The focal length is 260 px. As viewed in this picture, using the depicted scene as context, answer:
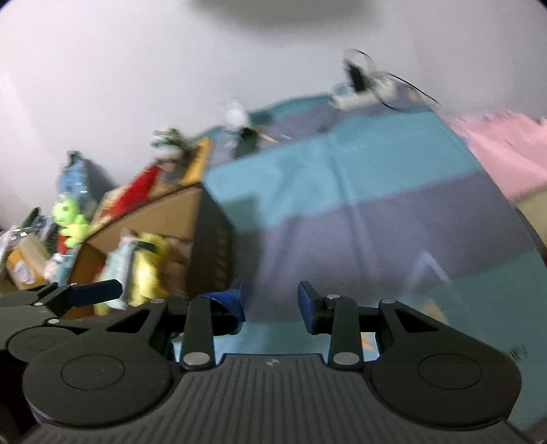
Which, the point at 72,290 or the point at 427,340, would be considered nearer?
the point at 427,340

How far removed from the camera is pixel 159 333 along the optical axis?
0.075 m

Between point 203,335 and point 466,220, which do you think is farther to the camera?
point 466,220

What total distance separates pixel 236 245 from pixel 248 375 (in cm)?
34.6

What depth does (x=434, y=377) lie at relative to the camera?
1.82 inches

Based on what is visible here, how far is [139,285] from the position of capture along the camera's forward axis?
0.955ft

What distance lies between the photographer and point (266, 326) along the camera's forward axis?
286 millimetres

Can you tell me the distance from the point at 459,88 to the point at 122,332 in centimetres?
90.5

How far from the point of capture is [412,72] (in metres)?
0.541

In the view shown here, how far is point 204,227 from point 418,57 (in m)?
0.697

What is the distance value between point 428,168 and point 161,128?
2.358 ft

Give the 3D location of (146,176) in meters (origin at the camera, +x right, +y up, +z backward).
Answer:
(-0.363, 0.134, -0.654)

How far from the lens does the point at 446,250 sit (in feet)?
0.840

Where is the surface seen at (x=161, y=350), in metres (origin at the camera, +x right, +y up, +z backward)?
(-0.038, -0.043, -0.073)

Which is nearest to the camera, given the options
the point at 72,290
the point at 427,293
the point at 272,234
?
the point at 72,290

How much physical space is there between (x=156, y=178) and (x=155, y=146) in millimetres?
102

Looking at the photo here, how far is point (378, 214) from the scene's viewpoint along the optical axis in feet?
1.089

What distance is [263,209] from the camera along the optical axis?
430mm

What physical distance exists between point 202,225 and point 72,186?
2.469ft

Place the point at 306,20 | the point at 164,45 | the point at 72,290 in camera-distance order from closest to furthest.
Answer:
the point at 72,290 < the point at 306,20 < the point at 164,45

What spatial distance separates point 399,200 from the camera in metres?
0.331

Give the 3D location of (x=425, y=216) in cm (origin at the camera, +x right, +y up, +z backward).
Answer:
(20.3, 0.9, -29.8)
